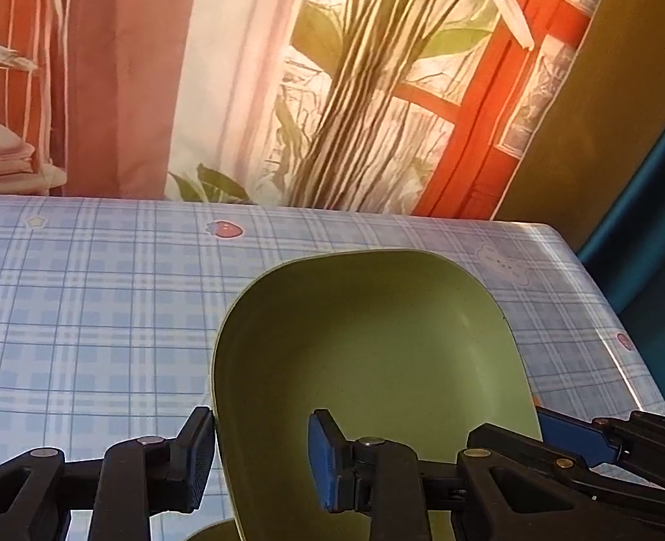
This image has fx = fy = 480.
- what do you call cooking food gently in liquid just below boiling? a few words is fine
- simmering
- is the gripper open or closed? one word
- open
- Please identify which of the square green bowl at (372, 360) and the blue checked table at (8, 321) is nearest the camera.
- The square green bowl.
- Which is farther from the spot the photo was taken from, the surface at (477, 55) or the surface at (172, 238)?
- The surface at (477, 55).
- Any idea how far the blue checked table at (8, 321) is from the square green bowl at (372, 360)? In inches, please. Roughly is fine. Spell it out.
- Ten inches.
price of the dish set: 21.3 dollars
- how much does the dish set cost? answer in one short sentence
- the dish set costs 21.3 dollars.
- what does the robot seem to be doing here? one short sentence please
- it seems to be picking up or moving a green bowl.
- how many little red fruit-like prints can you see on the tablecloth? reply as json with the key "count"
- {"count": 2}
